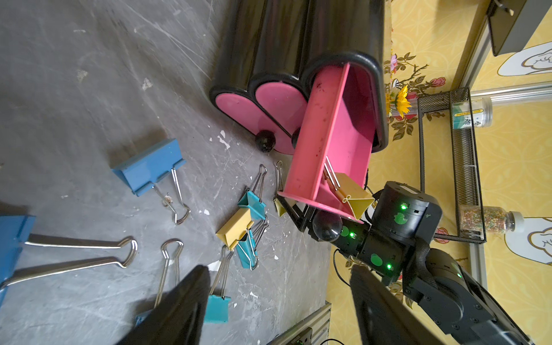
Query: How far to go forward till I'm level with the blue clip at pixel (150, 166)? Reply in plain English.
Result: The remaining forward travel before the fingers are even with the blue clip at pixel (150, 166) is 8 cm.
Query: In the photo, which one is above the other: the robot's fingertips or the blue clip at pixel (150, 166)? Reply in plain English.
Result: In the photo, the blue clip at pixel (150, 166) is above the robot's fingertips.
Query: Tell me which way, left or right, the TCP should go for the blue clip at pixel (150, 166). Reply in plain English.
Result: With the gripper as reference, the blue clip at pixel (150, 166) sits to the left.
